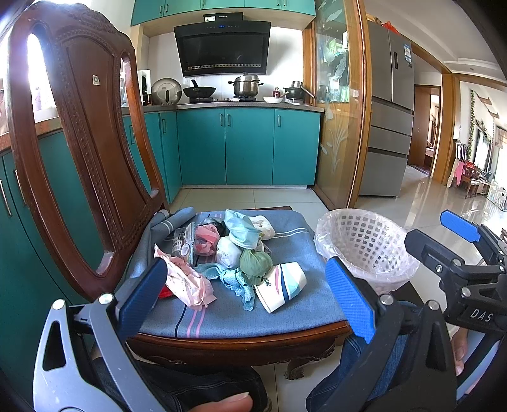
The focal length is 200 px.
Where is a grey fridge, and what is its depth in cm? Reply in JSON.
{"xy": [390, 111], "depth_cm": 131.8}
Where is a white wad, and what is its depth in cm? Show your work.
Location: (228, 252)
Opposite edges: (216, 249), (240, 255)
Size in the image = √((240 - 216)² + (255 - 249)²) = 25 px
Physical size ≈ 4.7 cm
Depth = focal length × physical size / size in the image = 200 × 4.7 / 25 = 37.6 cm
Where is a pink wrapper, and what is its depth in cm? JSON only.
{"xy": [187, 282], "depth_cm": 26.6}
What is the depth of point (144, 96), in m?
0.988
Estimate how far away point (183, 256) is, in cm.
34.2
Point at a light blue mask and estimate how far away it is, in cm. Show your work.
Location: (242, 230)
Opposite edges: (224, 221), (259, 239)
Size in the image = √((259 - 224)² + (239 - 221)²) = 39 px
Physical size ≈ 7.6 cm
Depth = focal length × physical size / size in the image = 200 × 7.6 / 39 = 39.0 cm
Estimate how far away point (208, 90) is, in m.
1.588
